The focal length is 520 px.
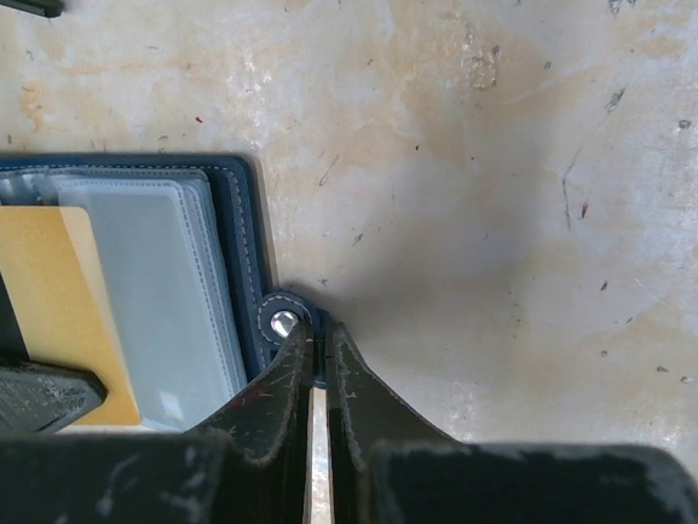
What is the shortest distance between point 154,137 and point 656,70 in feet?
0.40

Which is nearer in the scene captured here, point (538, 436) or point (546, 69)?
point (546, 69)

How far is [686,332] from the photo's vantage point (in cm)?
11.7

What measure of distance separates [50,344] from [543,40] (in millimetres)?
180

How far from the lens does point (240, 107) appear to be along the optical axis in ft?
0.44

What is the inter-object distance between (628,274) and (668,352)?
22 millimetres

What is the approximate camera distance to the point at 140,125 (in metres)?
0.15

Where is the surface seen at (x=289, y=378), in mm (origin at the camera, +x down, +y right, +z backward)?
(22, -11, -99)

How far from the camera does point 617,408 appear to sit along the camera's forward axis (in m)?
0.13

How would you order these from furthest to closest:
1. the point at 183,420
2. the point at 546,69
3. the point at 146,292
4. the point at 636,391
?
the point at 183,420, the point at 146,292, the point at 636,391, the point at 546,69

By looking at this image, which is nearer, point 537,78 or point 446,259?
point 537,78

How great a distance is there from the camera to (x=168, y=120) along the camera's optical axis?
0.14 meters

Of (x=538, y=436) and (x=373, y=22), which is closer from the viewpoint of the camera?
(x=373, y=22)

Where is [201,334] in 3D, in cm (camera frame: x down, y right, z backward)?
(2.2, -4.5, -15.7)

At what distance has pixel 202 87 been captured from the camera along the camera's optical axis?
0.13 metres

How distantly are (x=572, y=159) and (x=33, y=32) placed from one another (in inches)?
5.86

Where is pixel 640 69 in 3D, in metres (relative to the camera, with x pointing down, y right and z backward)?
(-0.037, 0.056, -0.100)

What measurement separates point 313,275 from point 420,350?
0.118 ft

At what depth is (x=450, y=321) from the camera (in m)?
0.14

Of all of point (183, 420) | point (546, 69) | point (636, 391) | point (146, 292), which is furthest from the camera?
point (183, 420)

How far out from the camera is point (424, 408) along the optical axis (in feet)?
0.50

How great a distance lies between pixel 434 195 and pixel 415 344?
4.3 cm

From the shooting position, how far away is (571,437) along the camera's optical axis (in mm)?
139
